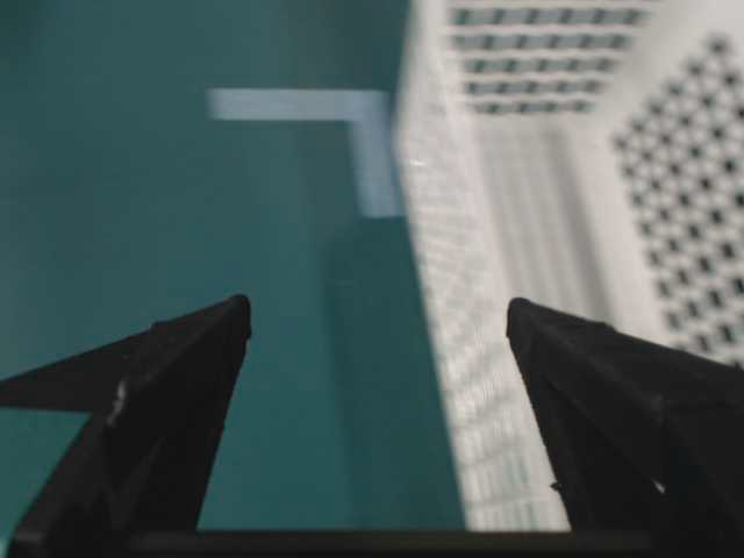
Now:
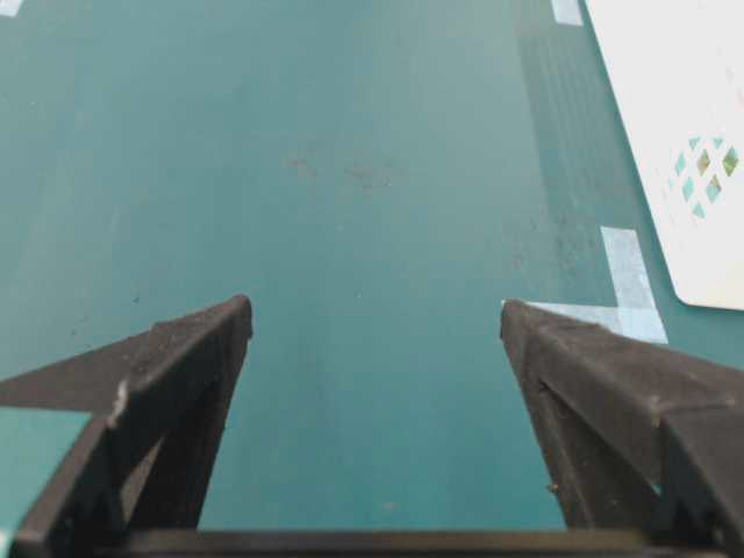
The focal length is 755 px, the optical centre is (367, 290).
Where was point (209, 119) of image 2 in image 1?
out of view
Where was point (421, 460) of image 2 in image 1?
out of view
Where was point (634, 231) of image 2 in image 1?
out of view
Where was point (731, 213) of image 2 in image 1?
out of view
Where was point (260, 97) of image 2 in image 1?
out of view
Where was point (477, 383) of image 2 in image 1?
out of view
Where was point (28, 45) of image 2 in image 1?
out of view
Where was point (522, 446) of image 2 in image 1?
out of view
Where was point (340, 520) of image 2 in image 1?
out of view
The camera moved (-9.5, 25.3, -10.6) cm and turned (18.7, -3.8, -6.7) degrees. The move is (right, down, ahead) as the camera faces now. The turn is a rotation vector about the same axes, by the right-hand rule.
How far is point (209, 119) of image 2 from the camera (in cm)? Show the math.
In image 1: out of view, so can't triangulate
Estimated depth ≈ 36.3 cm
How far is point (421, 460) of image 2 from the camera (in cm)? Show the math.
In image 1: out of view, so can't triangulate
Estimated depth ≈ 27.2 cm
